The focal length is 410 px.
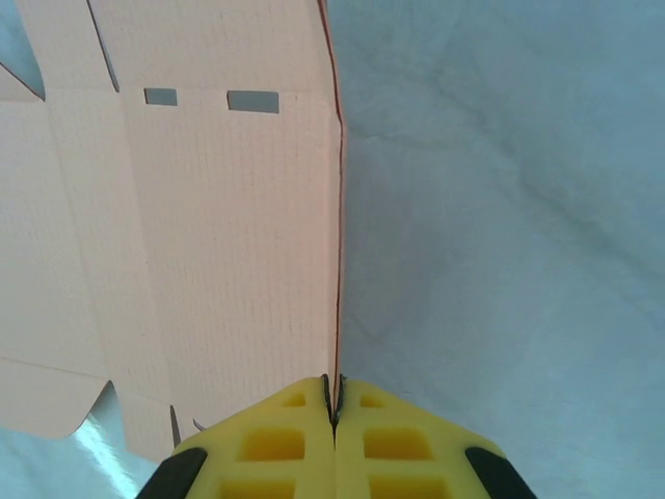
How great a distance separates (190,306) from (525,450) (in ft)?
0.585

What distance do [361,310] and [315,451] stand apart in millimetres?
146

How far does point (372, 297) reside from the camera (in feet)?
0.677

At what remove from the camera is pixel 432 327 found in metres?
0.204

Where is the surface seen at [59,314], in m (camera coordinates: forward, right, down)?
(0.203, -0.134, 0.032)

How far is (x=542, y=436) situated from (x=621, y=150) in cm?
14.3

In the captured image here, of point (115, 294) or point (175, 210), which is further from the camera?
point (115, 294)

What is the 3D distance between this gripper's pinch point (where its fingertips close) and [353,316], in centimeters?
11.7

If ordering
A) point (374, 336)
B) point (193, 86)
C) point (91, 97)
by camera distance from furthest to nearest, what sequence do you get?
point (374, 336), point (91, 97), point (193, 86)

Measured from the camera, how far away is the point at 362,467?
5.9 cm

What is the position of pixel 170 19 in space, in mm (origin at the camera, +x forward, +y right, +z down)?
(120, -47, -69)

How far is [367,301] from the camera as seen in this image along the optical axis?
20.7 centimetres

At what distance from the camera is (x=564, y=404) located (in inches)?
7.87

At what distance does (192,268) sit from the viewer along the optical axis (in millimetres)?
158

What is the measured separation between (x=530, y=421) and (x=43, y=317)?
0.828ft

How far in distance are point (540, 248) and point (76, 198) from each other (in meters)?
0.212

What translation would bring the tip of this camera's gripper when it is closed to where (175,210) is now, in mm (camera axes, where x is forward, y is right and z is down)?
(58, -58, -50)

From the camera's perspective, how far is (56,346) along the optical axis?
211mm

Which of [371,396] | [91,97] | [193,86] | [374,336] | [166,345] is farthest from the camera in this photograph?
[374,336]

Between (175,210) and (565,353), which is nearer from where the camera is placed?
(175,210)

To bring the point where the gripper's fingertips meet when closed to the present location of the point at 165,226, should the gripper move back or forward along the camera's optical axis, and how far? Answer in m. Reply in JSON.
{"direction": "forward", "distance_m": 0.064}

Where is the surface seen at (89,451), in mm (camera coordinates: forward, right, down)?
(234, -138, 116)

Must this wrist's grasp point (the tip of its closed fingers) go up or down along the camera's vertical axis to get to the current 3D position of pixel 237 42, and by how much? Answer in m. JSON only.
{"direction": "up", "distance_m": 0.093}

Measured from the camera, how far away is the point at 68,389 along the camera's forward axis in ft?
0.714

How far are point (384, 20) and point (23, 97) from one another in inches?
6.33

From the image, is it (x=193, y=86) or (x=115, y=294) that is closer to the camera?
(x=193, y=86)

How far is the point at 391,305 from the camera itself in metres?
0.206
